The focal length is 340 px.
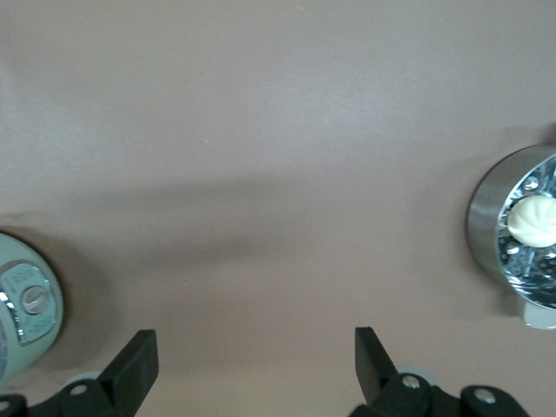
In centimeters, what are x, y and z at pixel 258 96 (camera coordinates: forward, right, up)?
(50.1, -3.2, 16.9)

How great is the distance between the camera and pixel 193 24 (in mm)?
482

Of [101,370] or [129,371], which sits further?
[101,370]

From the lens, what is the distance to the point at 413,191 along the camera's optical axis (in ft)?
1.72

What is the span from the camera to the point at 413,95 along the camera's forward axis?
0.49m

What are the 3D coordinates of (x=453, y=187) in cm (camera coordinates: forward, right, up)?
(52.2, 27.1, 3.5)

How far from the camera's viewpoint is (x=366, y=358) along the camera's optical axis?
0.431ft

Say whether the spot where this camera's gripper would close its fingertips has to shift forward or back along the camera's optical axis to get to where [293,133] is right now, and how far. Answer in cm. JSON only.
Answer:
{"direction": "forward", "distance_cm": 34.7}

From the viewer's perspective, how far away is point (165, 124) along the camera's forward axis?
51.2 cm

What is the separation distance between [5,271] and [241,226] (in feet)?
1.10

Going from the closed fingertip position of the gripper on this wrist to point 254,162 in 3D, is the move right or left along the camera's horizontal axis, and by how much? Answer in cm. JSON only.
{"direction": "left", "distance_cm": 3.0}

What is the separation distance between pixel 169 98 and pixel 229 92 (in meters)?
0.09

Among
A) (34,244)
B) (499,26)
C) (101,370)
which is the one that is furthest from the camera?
(101,370)

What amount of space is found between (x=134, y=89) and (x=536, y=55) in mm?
590

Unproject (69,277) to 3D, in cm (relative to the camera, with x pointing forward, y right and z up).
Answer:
(56.5, -35.6, -11.5)

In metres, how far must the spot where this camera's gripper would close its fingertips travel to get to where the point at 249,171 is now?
0.38

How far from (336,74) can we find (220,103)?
0.18 m

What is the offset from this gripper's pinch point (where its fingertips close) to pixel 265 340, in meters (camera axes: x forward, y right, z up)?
(0.417, -0.015, -0.166)

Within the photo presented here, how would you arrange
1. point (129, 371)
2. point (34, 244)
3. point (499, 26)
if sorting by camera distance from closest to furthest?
point (129, 371) → point (499, 26) → point (34, 244)

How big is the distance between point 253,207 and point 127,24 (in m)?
0.32

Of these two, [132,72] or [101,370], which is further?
[101,370]

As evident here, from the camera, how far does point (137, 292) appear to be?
1.863 ft

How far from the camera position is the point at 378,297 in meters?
0.56

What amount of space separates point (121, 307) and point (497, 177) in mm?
639

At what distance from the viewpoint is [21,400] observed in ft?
0.33

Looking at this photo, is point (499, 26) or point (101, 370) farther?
point (101, 370)

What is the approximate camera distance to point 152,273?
56.0 centimetres
